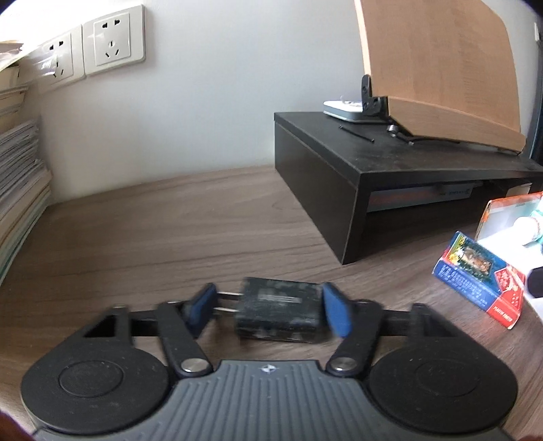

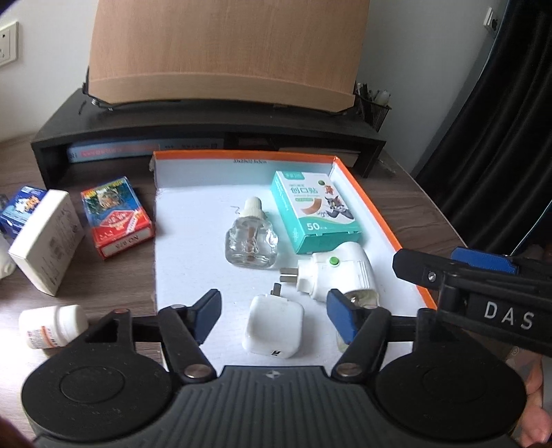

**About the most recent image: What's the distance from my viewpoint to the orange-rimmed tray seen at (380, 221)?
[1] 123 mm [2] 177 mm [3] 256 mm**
3

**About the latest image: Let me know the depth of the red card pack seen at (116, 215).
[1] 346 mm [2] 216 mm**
2

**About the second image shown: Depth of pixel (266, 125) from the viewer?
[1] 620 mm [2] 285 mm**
2

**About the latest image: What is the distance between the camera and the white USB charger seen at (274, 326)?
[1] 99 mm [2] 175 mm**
2

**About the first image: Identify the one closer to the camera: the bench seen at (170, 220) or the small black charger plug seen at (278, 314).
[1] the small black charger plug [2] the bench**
1

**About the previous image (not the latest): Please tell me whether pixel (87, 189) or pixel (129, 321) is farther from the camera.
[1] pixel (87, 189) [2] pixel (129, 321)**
1

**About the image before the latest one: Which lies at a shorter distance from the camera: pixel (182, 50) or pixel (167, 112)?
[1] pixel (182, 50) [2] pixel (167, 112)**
1

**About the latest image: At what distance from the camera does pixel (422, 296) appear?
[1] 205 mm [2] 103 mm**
1

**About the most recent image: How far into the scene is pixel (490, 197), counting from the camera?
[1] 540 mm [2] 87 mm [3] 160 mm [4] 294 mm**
1

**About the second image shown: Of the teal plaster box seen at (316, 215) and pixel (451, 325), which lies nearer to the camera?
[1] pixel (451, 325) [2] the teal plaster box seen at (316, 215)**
1

